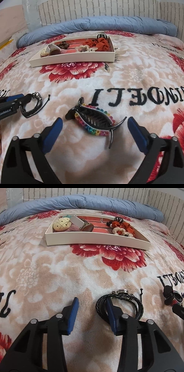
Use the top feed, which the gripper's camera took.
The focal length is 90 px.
1. please estimate depth for the shallow white tray at pixel [73, 60]
Answer in millimetres.
269
2. Checking: how far is the spot at pixel [64, 64] from my camera right now? Answer in millimetres.
281
3. Which lies at the greater depth: the spot at pixel [57, 111] or the spot at pixel [115, 65]?
spot at pixel [115, 65]
4. What's the camera's distance to the spot at pixel [106, 48]? Answer in millimetres.
305
5. Where along the depth axis is the spot at pixel [31, 122], counting from the camera? Answer in millimetres.
137
6. What's the range from the camera to the spot at pixel [44, 27]? Answer in millimetres.
716
7. How far do you reckon the spot at pixel [44, 27] is from the shallow white tray at pixel [73, 60]? Answer in millimetres.
956
8. How far is the spot at pixel [94, 47] from where the picture was taken? Answer in millimetres.
294
